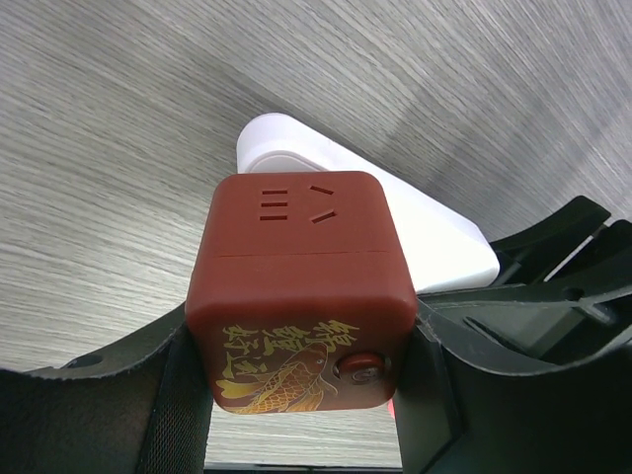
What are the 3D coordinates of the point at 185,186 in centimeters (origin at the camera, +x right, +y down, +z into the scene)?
(-6.1, -2.5, 18.0)

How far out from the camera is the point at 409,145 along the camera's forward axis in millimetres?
221

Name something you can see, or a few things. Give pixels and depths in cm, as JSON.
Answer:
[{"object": "dark red cube plug", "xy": [296, 285], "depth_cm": 9.2}]

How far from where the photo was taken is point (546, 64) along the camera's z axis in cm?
23.7

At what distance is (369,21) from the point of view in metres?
0.182

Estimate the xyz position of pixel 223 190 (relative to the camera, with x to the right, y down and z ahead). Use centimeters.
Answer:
(-2.9, -1.5, 12.1)

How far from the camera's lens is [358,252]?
0.101 meters

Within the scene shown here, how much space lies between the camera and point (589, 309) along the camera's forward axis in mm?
162

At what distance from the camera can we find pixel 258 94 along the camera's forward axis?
176 millimetres

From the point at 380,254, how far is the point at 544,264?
0.157m

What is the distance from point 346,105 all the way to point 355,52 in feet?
0.080

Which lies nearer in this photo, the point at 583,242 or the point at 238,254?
the point at 238,254

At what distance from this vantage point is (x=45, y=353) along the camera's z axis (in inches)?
7.33

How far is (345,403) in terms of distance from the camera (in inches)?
4.58

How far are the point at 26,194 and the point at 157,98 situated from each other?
0.215ft

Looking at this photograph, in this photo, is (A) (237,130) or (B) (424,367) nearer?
(B) (424,367)

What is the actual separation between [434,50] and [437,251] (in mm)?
107
